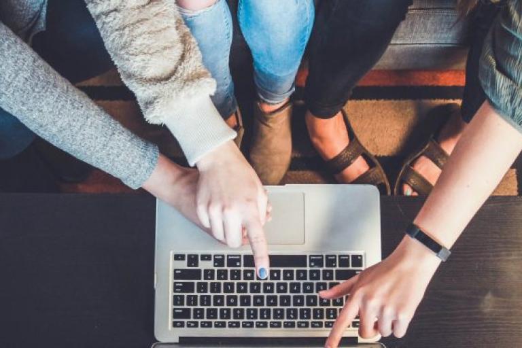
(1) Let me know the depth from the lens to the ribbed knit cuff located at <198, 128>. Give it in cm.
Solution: 110.7 cm
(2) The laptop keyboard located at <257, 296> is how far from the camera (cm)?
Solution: 115.9 cm
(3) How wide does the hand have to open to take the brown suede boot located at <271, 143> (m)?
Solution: 0.077 m
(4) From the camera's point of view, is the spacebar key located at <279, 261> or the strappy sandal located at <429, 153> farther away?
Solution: the strappy sandal
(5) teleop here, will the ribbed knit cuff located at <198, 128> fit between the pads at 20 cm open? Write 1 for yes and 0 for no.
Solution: 1
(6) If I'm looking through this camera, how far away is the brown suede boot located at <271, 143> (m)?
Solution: 1.554 m
